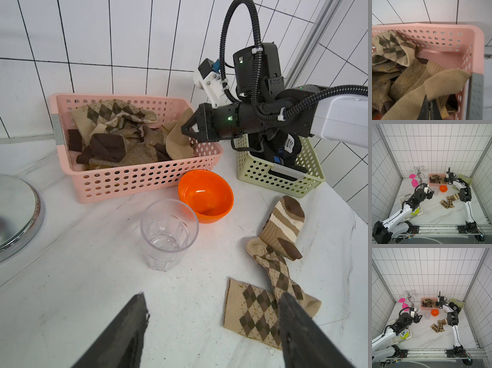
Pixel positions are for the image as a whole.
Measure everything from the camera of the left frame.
Input: How far does the hand have to reach forward to get level with the argyle sock located at (247,312)?
Output: Approx. 5.9 in.
Input: Compute the distance between the fingertips and the glossy orange bowl located at (206,197).
Output: approx 13.6 in
Input: is the striped sock located at (284,226) on the gripper's right side
(Y/N)
Output: Y
